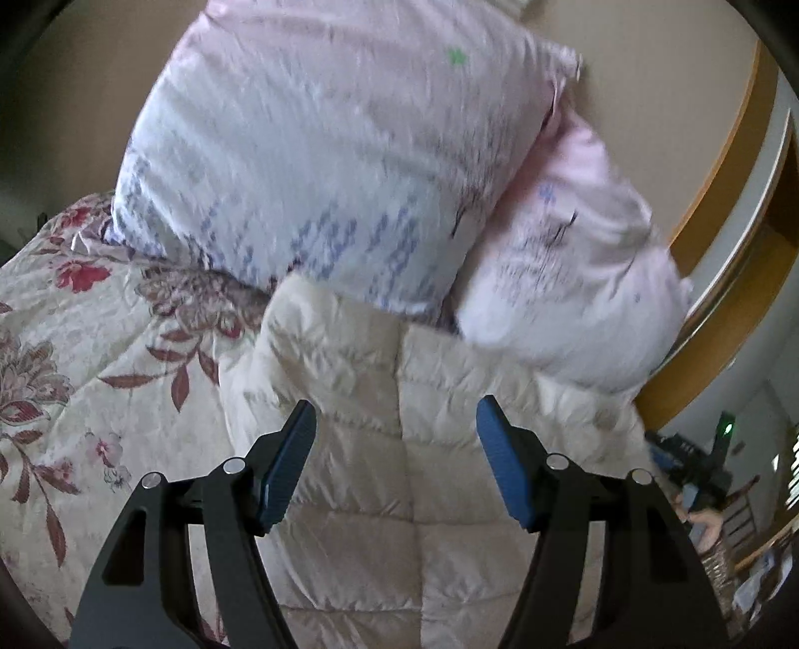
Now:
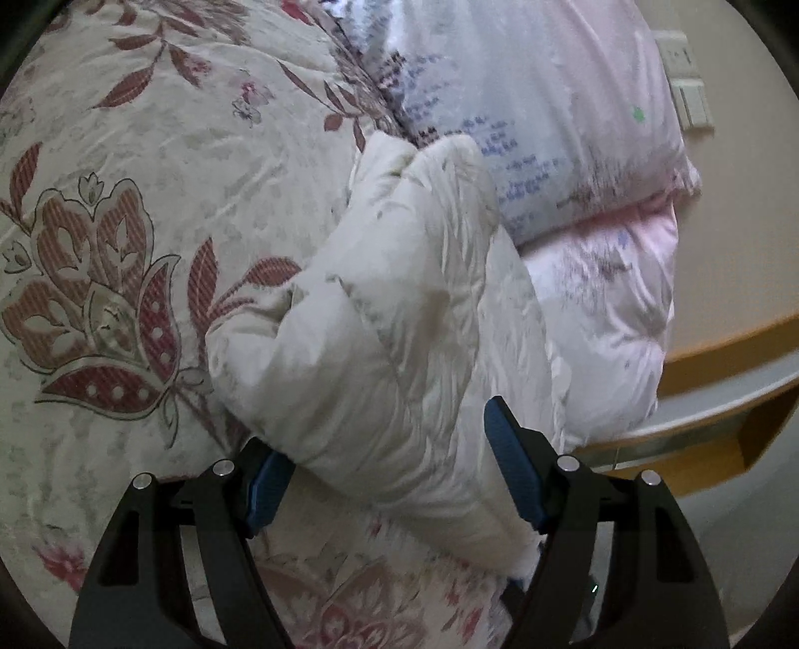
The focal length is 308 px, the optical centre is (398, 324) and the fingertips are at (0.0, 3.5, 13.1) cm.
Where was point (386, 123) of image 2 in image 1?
[228, 317]
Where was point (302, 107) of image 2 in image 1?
[147, 409]
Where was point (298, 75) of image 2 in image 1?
[123, 372]
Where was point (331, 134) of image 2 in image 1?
[185, 405]
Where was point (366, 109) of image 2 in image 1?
[200, 328]
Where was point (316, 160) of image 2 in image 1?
[191, 457]
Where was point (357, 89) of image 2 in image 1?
[180, 312]
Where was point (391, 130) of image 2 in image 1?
[239, 316]
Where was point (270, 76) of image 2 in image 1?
[106, 410]
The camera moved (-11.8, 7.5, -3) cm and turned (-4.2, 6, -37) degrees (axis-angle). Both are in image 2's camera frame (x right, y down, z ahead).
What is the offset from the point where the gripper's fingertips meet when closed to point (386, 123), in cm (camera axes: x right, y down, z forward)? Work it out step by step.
Same point in image 1: (228, 317)
Lens distortion: too large to triangulate
Depth by eye: about 24.9 cm
Right of the camera: about -1.2 cm
Down from the camera: about -19.3 cm
From the fingertips = (right, down, depth) - fingertips = (-1.2, -19.3, 24.9) - (0.0, 3.5, 13.1) = (-1.2, -22.8, 11.8) cm
Between the fingers? no
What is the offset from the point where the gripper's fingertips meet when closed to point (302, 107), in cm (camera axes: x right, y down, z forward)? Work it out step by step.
Same point in image 1: (147, 409)
Lens distortion: too large to triangulate
Depth by eye: about 16.1 cm
Right of the camera: about -6.4 cm
Down from the camera: about -14.6 cm
From the fingertips = (right, down, depth) - fingertips = (-6.4, -14.6, 16.1) - (0.0, 3.5, 13.1) = (-6.4, -18.1, 3.0) cm
Between the fingers? no
